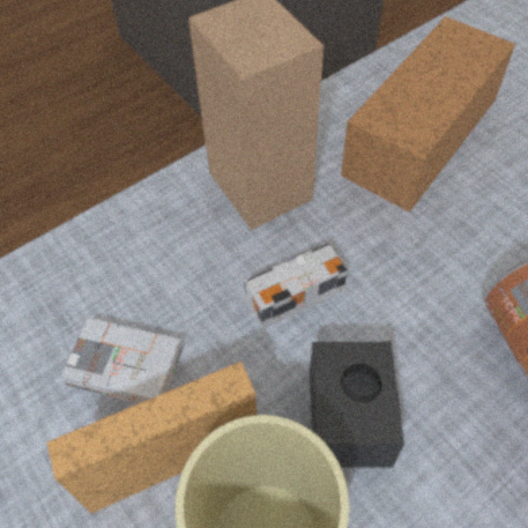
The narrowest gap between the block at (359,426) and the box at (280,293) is 4.4 cm.
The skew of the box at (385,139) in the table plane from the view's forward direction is 39°.
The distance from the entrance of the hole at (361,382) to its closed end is 1.4 cm.
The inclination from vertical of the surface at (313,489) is 5°.
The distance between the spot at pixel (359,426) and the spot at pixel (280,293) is 11.2 cm.
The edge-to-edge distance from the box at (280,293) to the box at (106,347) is 5.8 cm.
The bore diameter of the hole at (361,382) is 2.6 cm.
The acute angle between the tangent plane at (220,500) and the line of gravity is 8°.
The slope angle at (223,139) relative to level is 90°.
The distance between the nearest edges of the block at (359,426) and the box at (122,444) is 3.5 cm.
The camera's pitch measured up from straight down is 32°.
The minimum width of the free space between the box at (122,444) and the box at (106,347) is 2.4 cm.
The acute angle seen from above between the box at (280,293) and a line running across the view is 27°.
